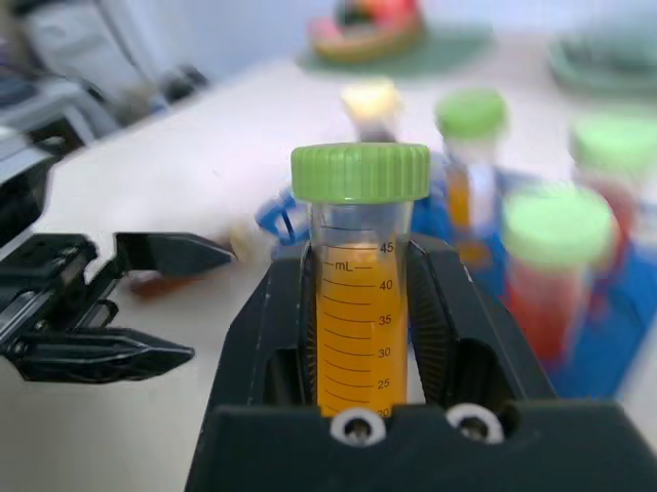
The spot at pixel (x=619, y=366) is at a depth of 7 in.
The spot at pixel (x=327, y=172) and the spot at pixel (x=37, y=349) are 6 in apart.
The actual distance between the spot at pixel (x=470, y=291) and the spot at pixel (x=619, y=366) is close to 6 in.
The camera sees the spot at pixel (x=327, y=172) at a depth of 3 in.
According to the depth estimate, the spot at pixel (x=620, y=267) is 8 in from the camera.
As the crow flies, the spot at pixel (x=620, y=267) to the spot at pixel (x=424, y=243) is 6 in.
